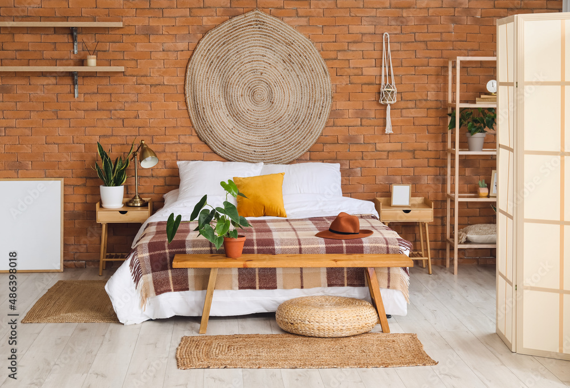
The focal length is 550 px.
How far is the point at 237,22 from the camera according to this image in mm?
4742

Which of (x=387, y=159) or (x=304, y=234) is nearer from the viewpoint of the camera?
(x=304, y=234)

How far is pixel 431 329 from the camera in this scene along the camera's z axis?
331 centimetres

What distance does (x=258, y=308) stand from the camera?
3467 millimetres

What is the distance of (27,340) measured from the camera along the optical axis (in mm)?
3135

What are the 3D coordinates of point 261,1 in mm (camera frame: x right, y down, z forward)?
(-204, -1662, 4766)

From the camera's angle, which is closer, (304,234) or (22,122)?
(304,234)

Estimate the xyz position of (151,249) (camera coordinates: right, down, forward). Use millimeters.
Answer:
(-831, 345, 3449)

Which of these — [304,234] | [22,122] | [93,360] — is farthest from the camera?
[22,122]

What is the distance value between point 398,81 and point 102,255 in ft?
9.69

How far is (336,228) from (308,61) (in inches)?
72.6

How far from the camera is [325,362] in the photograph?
9.24ft

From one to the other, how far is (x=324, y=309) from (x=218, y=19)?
2.83 metres

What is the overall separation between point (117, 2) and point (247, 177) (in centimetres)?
190

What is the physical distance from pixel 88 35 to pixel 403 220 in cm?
311

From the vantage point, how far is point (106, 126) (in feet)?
15.8

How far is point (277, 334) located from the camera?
3193 mm

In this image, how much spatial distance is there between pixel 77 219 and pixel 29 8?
6.03ft

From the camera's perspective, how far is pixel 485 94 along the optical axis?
193 inches

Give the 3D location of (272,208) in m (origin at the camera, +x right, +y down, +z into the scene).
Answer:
(-0.10, 0.11, 4.20)

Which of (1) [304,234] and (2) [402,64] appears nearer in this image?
(1) [304,234]

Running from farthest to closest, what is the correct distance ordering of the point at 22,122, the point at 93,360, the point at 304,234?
the point at 22,122 > the point at 304,234 > the point at 93,360

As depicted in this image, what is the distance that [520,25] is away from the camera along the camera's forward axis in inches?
110
